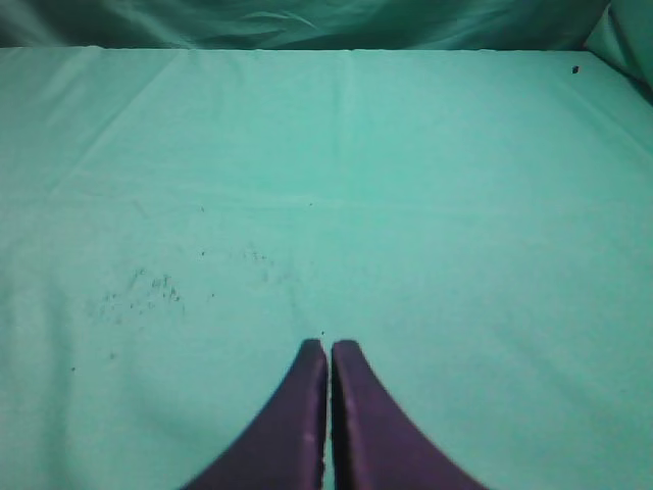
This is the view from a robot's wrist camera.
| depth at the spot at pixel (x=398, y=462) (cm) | 7 |
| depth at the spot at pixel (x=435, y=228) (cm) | 35 |
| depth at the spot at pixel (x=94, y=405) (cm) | 26 |
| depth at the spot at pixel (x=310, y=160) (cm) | 43 |
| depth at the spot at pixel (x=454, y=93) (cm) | 51 |
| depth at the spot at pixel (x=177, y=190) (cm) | 41 |
